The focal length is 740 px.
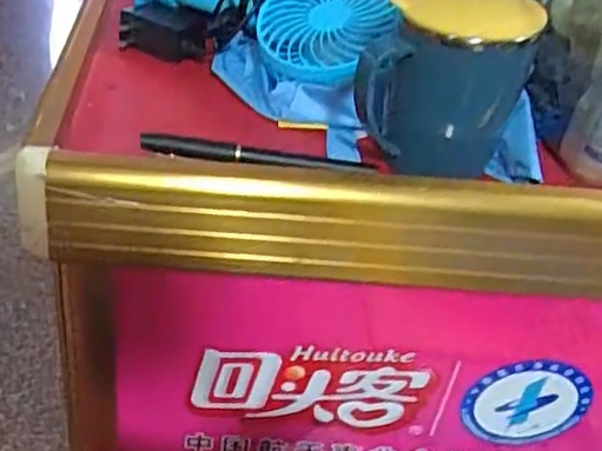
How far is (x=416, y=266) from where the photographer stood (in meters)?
0.449

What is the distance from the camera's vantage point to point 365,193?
42.0cm

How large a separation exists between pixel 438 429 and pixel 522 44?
0.287 m

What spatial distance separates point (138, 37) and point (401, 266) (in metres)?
0.265

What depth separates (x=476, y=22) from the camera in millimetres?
439

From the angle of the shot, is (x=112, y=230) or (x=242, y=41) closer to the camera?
(x=112, y=230)

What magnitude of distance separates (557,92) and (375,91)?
15.7 centimetres

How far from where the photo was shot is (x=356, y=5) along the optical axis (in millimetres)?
529

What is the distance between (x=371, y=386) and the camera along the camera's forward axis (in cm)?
53.5

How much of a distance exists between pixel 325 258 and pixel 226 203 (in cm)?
7.0

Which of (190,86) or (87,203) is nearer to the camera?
(87,203)

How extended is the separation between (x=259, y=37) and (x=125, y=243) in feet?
0.626

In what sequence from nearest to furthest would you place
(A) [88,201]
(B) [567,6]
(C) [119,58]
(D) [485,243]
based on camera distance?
(A) [88,201], (D) [485,243], (B) [567,6], (C) [119,58]

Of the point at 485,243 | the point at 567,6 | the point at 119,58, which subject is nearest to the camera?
the point at 485,243

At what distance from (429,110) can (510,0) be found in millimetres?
75

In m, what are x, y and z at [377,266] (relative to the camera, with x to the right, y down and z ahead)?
(0.044, 0.024, 0.449)

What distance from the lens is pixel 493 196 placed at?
1.423 feet

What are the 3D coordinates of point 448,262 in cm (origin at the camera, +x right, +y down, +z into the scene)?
(8.5, 2.1, 44.9)

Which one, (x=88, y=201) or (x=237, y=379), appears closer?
(x=88, y=201)

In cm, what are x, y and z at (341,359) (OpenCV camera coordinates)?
(2.7, 9.2, 51.7)

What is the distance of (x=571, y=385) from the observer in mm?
543

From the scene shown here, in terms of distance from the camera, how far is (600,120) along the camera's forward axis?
474 millimetres

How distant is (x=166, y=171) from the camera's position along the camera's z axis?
41.0 centimetres
